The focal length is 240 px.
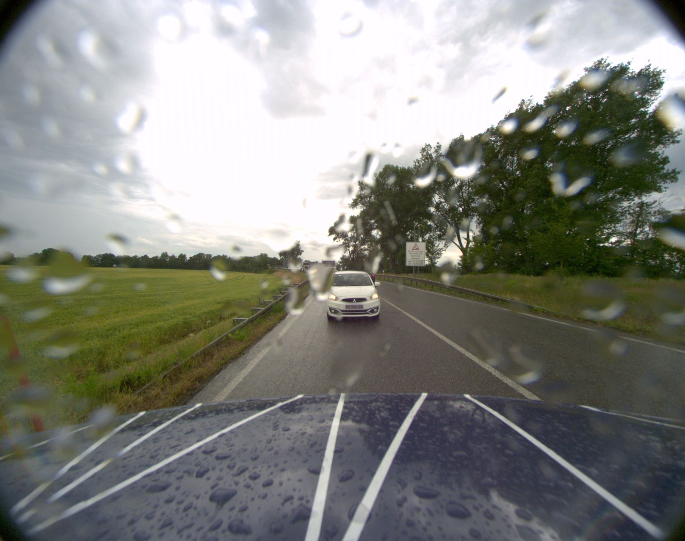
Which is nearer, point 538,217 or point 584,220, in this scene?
point 584,220

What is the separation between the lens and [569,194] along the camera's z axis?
31.9 meters

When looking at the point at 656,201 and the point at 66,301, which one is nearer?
the point at 66,301

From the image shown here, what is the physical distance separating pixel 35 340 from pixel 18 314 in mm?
7424

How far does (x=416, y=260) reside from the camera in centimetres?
2524

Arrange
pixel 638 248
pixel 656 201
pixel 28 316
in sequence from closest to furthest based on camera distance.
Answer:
pixel 28 316
pixel 638 248
pixel 656 201

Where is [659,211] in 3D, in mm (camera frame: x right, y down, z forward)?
(44698, -8764, 34028)

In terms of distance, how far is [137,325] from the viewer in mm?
9707

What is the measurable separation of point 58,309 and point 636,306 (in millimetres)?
28503

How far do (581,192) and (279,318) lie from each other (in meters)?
44.6

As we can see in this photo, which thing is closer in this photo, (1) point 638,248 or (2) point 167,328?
(2) point 167,328

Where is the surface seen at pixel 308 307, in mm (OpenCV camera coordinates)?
(-1583, 1506, 10583)

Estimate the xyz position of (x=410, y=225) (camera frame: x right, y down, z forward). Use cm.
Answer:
(1859, -1316, 6672)

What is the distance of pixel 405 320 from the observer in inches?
300

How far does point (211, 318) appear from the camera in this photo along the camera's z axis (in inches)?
451

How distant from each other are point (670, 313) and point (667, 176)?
137 ft

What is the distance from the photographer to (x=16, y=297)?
743 inches

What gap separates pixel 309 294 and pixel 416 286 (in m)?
9.70

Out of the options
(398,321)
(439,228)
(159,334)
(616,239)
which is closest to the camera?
(398,321)

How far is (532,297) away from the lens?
1403 centimetres

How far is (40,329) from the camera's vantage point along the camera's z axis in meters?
9.28

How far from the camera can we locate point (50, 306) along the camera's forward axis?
14.9 m

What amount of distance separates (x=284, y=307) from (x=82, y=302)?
17.1 meters
